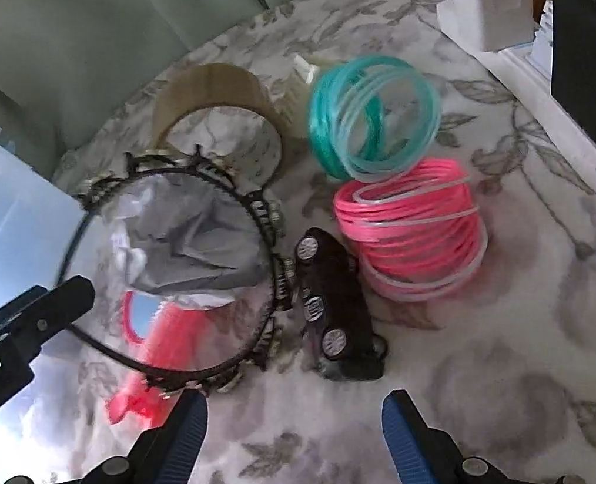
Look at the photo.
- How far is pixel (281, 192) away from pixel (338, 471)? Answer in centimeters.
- 16.6 centimetres.
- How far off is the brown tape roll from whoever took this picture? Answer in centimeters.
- 31.3 centimetres.
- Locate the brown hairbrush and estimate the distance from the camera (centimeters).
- This photo doesn't show any brown hairbrush.
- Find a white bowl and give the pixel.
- I can't find the white bowl in this picture.
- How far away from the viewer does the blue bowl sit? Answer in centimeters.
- I can't tell, because I don't see any blue bowl.
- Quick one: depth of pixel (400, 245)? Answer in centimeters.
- 13.9 centimetres.
